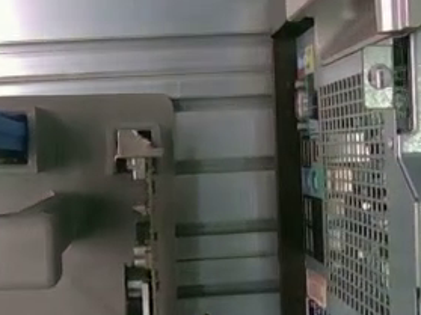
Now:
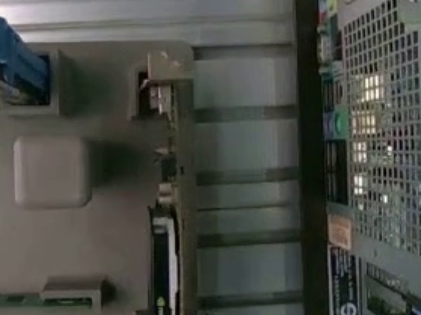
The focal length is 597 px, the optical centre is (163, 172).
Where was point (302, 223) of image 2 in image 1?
[281, 275]
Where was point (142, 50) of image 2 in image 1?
[122, 103]
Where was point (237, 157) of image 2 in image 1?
[217, 208]
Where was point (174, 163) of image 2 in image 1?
[148, 227]
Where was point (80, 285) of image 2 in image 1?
out of view
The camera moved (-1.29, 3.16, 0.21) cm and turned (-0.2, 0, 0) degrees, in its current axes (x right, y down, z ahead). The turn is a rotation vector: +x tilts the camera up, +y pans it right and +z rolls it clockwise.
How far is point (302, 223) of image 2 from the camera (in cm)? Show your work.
Match in image 1: (281, 275)
Lens distortion: small
Without the rotation = (281, 275) rotated by (0.2, 0, 0) degrees = (281, 273)
Shift in y = 273 − 223 = 50 px
Pixels from centre = 273 − 172 = 101 px
Depth = (focal length × move down − pixels from centre × move ahead) / shift = (597 × 3.16 − 101 × 0.21) / 50 = (1886.52 − 21.21) / 50 = 1865.31 / 50 = 37.3 cm
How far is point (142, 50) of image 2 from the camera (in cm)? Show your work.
Match in image 1: (122, 103)
Lens distortion: small
Without the rotation = (122, 103) rotated by (0.2, 0, 0) degrees = (122, 101)
Shift in y = 101 − 50 = 51 px
Pixels from centre = 101 − 172 = -71 px
Depth = (focal length × move down − pixels from centre × move ahead) / shift = (597 × 3.16 − (-71) × 0.21) / 51 = (1886.52 − (-14.91)) / 51 = 1901.43 / 51 = 37.3 cm
